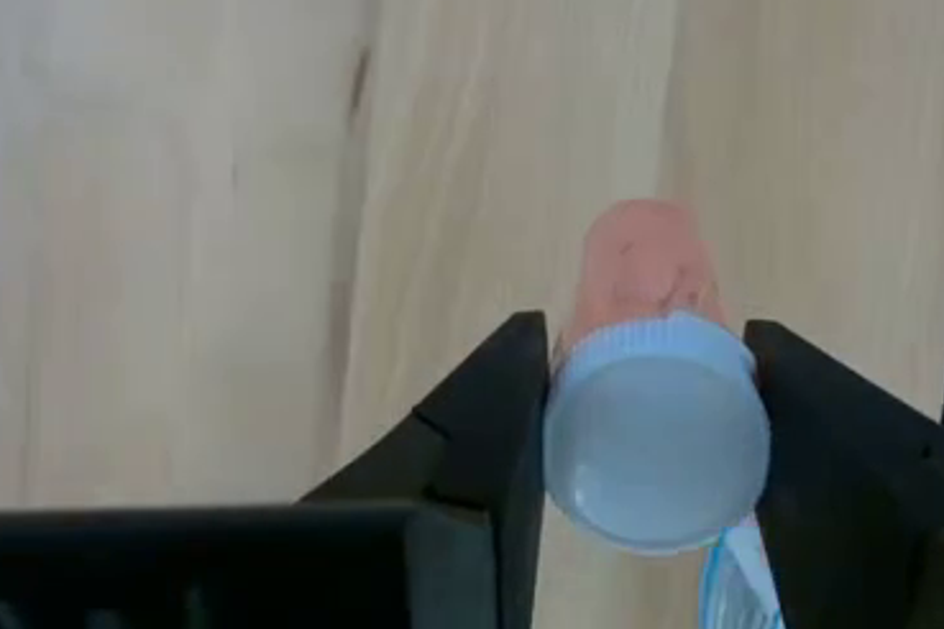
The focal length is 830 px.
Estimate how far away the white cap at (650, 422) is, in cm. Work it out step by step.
True span ≈ 2.6 cm
Edge pixels: (631, 324), (676, 550)
Span in pixels = √((676 - 631)² + (550 - 324)²) = 230 px
Depth = focal length · true span / span in pixels = 830 · 2.6 / 230 = 9.4 cm
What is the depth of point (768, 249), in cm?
26.9
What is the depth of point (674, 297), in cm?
10.8
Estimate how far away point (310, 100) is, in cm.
28.3
